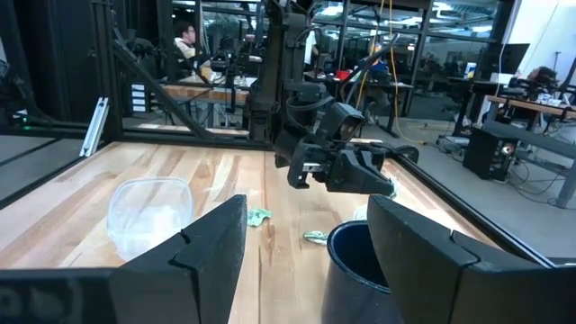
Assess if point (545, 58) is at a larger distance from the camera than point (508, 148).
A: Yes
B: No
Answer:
A
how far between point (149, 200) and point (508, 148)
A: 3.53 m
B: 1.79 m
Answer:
A
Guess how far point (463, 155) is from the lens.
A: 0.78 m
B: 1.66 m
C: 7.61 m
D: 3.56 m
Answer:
D
